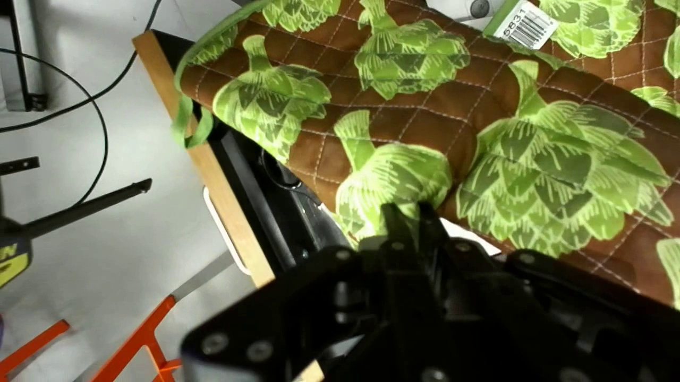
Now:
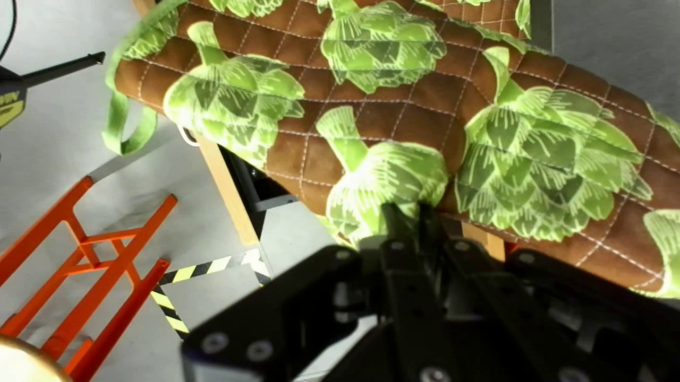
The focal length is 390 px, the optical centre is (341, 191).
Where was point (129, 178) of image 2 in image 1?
[210, 295]
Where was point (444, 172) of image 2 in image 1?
moved
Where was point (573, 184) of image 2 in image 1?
moved
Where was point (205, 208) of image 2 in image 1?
hidden
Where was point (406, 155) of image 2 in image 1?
moved
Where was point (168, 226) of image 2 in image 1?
hidden
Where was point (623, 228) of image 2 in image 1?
moved
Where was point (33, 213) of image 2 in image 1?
[121, 336]
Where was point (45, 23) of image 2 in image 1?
[138, 155]
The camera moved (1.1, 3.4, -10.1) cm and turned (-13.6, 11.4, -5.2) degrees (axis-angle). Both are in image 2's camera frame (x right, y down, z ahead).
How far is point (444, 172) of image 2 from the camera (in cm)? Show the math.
Same point in image 1: it moved, so can't triangulate
Depth by eye ≈ 16.8 cm
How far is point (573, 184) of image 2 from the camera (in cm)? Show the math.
Same point in image 1: it moved, so can't triangulate
Depth by eye ≈ 17.2 cm
